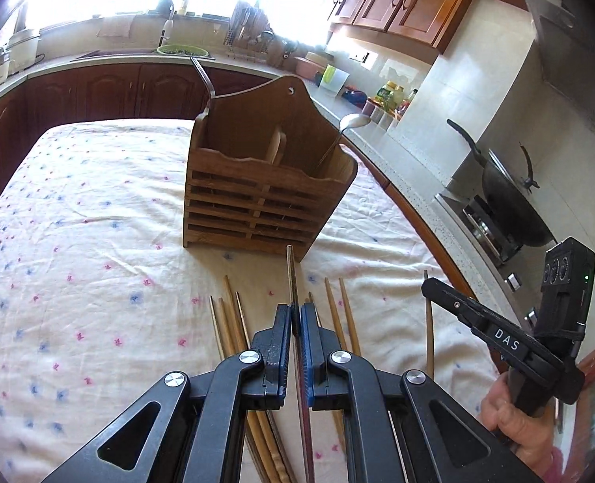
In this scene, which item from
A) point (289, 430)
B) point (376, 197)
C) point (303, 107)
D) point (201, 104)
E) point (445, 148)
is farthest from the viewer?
point (201, 104)

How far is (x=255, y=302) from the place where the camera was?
234 mm

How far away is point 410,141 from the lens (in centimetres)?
83.7

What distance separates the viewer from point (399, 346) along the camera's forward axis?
0.852ft

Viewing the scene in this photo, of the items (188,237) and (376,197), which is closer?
(188,237)

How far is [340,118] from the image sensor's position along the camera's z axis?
74.0cm

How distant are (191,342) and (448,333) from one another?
13.91 inches

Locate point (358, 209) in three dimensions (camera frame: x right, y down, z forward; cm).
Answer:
(11.3, -6.0, 44.1)

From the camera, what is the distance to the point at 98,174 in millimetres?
253

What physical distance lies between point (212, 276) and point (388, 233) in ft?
1.06

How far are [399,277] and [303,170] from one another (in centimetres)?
22.0

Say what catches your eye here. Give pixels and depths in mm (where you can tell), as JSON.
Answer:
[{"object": "wooden holder", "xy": [261, 203], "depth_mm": 221}, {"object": "spoon", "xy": [353, 121], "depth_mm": 238}, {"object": "dark metal chopstick", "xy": [291, 274]}, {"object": "flowery tablecloth", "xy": [87, 226], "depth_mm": 199}]

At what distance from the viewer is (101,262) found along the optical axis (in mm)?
184

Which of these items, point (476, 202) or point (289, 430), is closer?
point (289, 430)

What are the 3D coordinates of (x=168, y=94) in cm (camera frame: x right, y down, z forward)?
(-62.6, -73.1, 91.8)

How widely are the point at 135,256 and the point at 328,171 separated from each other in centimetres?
21.8

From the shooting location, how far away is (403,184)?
21.04 inches

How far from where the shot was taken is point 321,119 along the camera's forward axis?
0.755ft
